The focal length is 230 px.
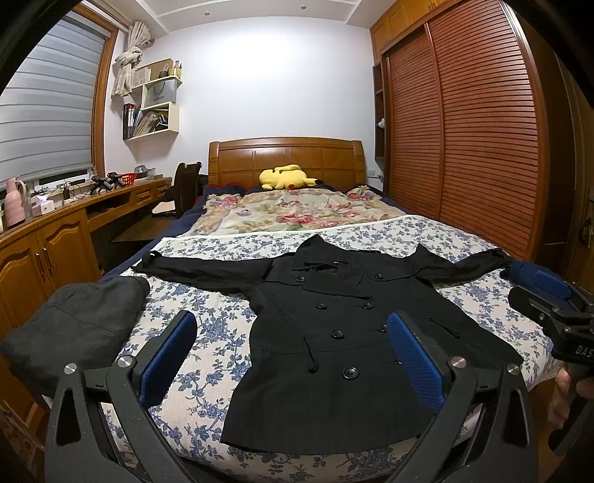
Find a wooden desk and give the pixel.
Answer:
(56, 230)

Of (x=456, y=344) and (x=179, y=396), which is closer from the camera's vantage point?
(x=179, y=396)

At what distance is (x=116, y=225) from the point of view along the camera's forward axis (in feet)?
4.004

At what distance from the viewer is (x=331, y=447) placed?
0.181 metres

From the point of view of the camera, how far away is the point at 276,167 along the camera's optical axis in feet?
6.277

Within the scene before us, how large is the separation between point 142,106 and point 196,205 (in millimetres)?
1216

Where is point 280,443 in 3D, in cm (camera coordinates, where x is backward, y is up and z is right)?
(-18.4, -20.4, -1.3)

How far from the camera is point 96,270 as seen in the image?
3.032 ft

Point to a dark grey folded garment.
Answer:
[74,327]

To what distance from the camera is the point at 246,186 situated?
1.883 metres

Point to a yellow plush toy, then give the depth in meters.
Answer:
(286, 178), 1.769 meters

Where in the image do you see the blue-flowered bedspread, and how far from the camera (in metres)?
[208, 323], 0.426 metres

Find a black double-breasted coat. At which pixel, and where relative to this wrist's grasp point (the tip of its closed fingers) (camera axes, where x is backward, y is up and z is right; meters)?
(334, 316), offset (-0.312, -0.094, 0.085)

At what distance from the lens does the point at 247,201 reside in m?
1.595

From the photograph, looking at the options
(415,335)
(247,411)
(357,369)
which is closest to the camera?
(415,335)

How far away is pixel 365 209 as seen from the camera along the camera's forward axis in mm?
1289

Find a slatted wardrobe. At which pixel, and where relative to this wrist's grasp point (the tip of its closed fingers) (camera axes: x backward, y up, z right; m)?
(464, 130), offset (-0.665, 0.643, 0.870)

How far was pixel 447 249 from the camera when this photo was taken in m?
0.702

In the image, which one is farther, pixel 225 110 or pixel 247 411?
pixel 225 110

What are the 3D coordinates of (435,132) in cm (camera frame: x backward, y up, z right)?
(-103.8, 70.2, 84.8)

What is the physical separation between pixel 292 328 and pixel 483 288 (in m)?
0.555

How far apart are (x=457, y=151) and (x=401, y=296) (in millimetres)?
955

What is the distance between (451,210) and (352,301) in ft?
3.147
